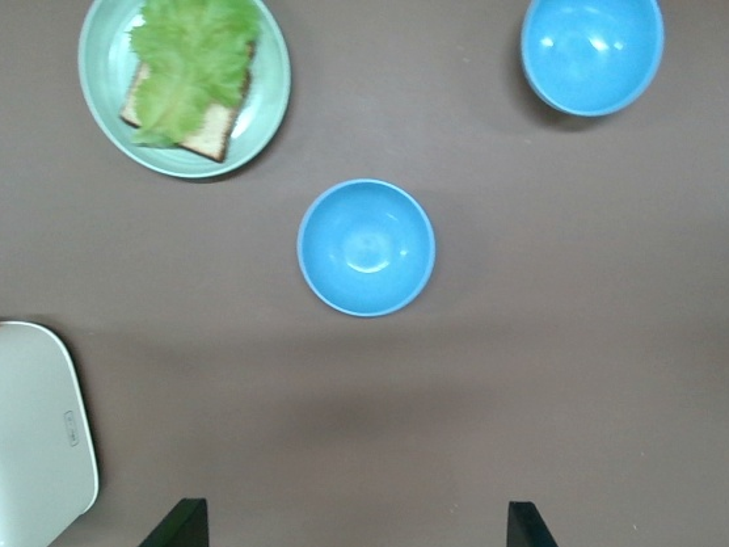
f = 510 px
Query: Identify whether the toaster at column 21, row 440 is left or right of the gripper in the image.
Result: Left, as far as I can tell.
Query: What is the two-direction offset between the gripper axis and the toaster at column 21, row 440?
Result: It's 32.4 cm left and 7.0 cm down.
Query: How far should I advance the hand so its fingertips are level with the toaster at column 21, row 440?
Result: Around 28.3 cm to go.
